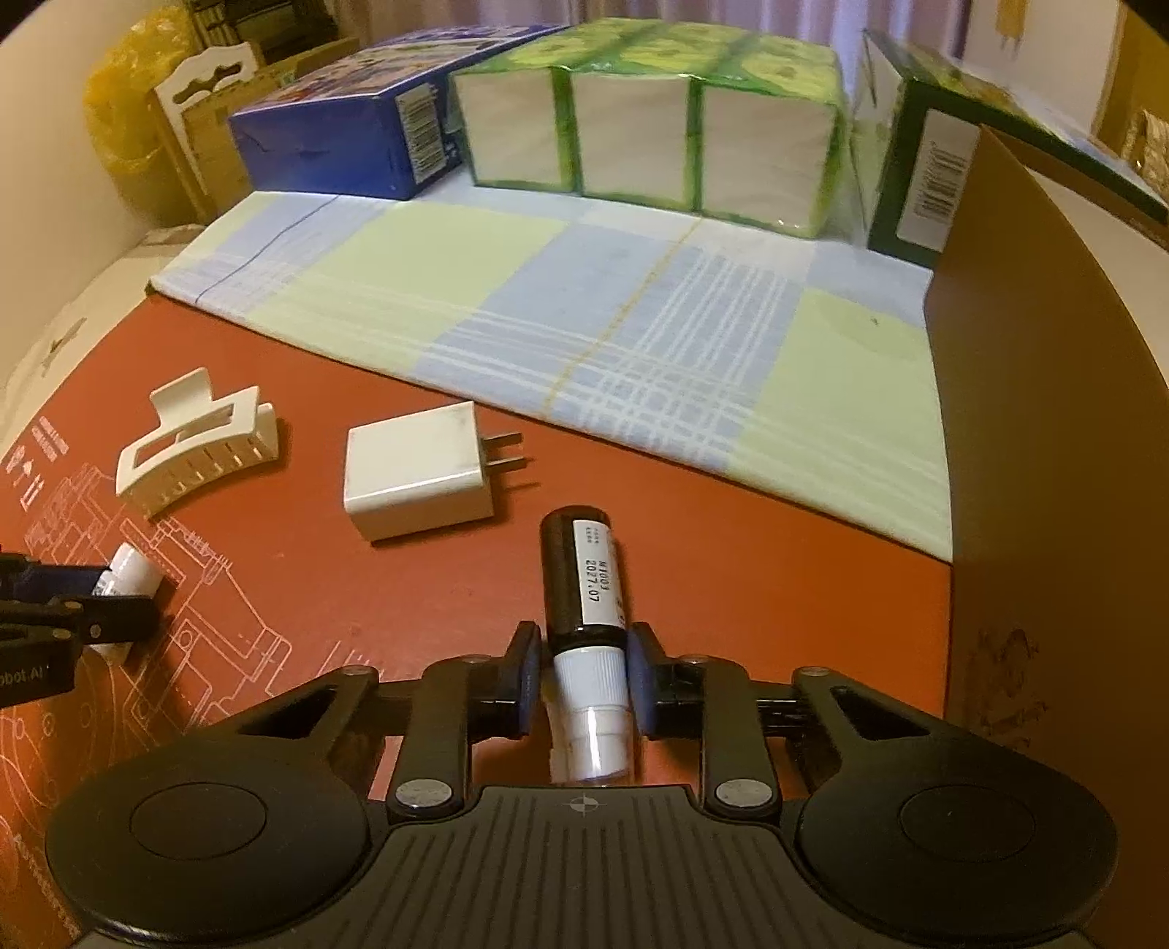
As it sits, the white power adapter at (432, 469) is 0.024 m tall.
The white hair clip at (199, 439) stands 0.033 m high.
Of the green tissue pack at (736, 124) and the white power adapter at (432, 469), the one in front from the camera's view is the white power adapter.
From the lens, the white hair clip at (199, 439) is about 0.196 m away.
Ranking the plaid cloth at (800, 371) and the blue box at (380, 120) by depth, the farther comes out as the blue box.
